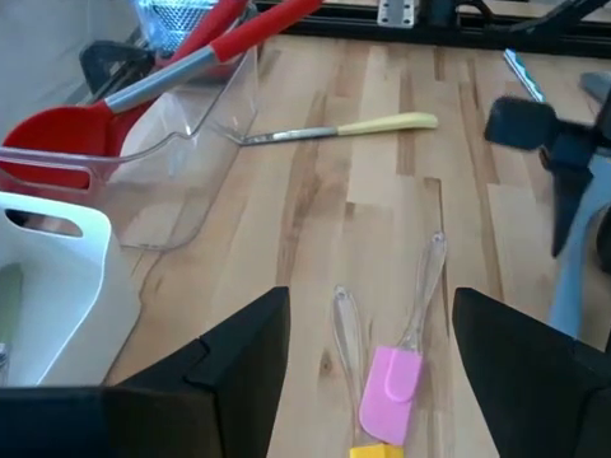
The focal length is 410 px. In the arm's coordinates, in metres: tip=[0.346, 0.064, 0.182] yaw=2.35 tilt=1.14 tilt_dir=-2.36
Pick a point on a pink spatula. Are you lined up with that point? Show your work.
Pink spatula: pixel (390, 387)
Going straight down, the gripper lands: below the picture
Offset right in the picture ≈ 0.023 m
Offset up in the picture ≈ 0.052 m
Picture right, in the arm's axes = (cos(yaw), sin(yaw)) = (cos(2.35), sin(2.35)) = (-0.703, 0.711)
Picture up, in the arm's axes = (-sin(yaw), cos(yaw)) = (-0.711, -0.703)
Move = offset right × picture right + offset up × picture up = 0.023 × (-0.703, 0.711) + 0.052 × (-0.711, -0.703) = (-0.053, -0.020) m
New position = tip + move = (0.346, 0.064) + (-0.053, -0.020) = (0.293, 0.044) m
Length of the move = √((-0.053)² + (-0.020)²) = 0.057 m
Lined up (within 0.02 m)? 0.057 ≥ 0.02, so no
